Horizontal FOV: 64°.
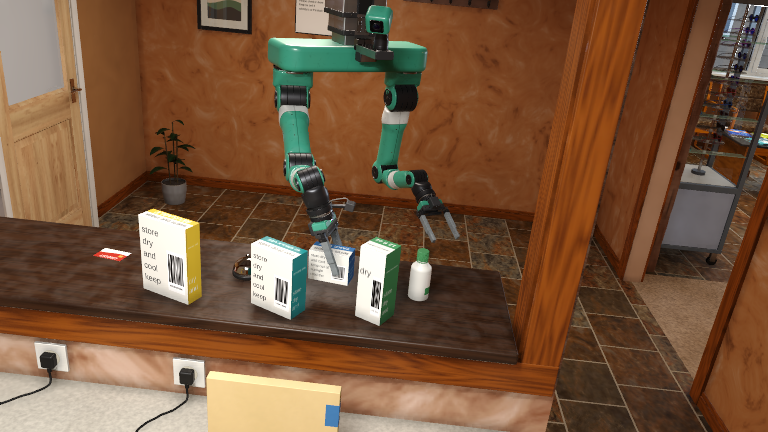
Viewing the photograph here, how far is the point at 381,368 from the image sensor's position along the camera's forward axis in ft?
5.07

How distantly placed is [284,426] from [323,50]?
1.09 m

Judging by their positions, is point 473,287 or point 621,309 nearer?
point 473,287

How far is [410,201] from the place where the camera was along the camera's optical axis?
5.15 metres

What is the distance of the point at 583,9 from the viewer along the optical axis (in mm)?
1255

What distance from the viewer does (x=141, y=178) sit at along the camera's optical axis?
5.11 m

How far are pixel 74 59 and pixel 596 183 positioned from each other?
3.52m

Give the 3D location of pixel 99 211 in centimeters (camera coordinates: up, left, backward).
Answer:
(3.3, 207.7, -446.1)

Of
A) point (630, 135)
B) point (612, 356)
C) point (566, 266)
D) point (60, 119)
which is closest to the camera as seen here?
point (566, 266)

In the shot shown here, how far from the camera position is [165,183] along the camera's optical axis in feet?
15.72

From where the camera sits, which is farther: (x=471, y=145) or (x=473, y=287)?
(x=471, y=145)

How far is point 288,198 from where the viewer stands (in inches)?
202.61

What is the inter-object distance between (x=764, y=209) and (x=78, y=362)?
271.4 cm

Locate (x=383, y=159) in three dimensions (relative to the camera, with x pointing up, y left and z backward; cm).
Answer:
(20.8, 0.2, -224.4)

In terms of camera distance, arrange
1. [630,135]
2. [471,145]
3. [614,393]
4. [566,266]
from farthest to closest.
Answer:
[471,145] → [630,135] → [614,393] → [566,266]

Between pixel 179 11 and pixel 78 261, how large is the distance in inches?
138.53

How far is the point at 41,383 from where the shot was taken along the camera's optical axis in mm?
1632

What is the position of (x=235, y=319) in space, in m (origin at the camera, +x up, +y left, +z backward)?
(-0.255, 0.365, -1.503)

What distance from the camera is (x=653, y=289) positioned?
4.20 metres

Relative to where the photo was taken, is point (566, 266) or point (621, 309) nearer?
point (566, 266)

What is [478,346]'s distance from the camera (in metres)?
1.49

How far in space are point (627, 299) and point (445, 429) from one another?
282.5cm

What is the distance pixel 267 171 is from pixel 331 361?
376.9cm
